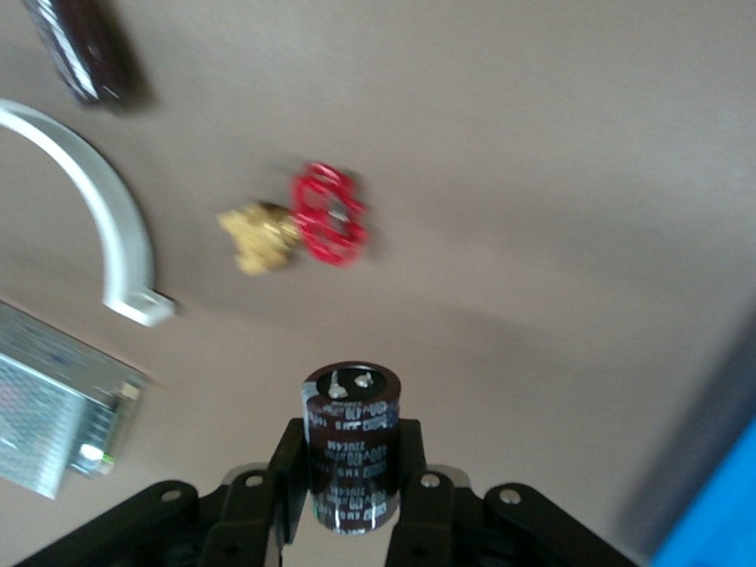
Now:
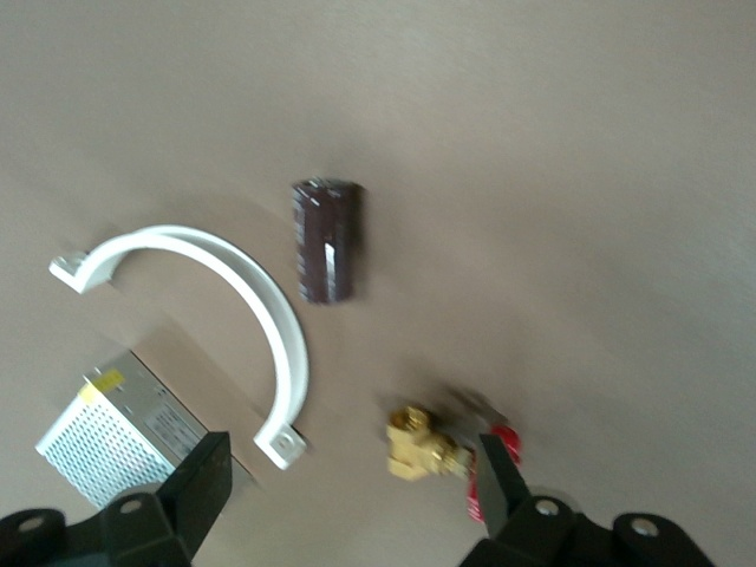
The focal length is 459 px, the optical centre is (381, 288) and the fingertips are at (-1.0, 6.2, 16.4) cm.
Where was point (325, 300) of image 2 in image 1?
[106, 102]
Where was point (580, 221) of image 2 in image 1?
out of view
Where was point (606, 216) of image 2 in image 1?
out of view
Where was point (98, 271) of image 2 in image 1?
out of view
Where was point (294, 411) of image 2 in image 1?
[146, 269]
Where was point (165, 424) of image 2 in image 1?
[22, 339]
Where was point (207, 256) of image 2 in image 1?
out of view
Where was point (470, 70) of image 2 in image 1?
out of view
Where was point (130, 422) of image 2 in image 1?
out of view
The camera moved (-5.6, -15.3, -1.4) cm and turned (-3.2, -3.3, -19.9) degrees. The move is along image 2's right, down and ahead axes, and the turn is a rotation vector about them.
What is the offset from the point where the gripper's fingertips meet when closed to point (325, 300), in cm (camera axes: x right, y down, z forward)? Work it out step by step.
Same point in image 1: (106, 102)
Lens distortion: small
Corrected for the turn = (106, 102) rotated by (3.2, 3.3, 19.9) degrees = (216, -1)
Parallax in y = -1 - 300 = -301 px
Pixels from centre = -1 - 288 = -289 px
Depth = (focal length × move down - pixels from centre × move ahead) / parallax = (459 × (-15.3) - (-289) × (-1.4)) / (-301) = (-7022.7 - 404.6) / (-301) = -7427.3 / (-301) = 24.7 cm
Right of the camera = (x - centre x) × depth / focal length = (325 - 381) × 24.7 / 459 = -3.0 cm
Down from the camera = (y - centre y) × depth / focal length = (300 - 288) × 24.7 / 459 = 0.6 cm
Offset = (right, down, depth) - fingertips = (-3.0, 0.6, 24.7) - (-1.0, 6.2, 16.4) = (-2.0, -5.6, 8.3) cm
If I closed now, would that point be between the fingertips? no
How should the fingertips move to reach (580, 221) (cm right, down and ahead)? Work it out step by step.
Same point in image 1: out of view, so can't triangulate
Depth by eye ≈ 21.6 cm
Right of the camera = (x - centre x) × depth / focal length = (580 - 381) × 21.6 / 459 = 9.4 cm
Down from the camera = (y - centre y) × depth / focal length = (221 - 288) × 21.6 / 459 = -3.2 cm
Offset = (right, down, depth) - fingertips = (9.4, -3.2, 21.6) - (-1.0, 6.2, 16.4) = (10.4, -9.4, 5.2) cm
If I closed now, would that point be between the fingertips? no
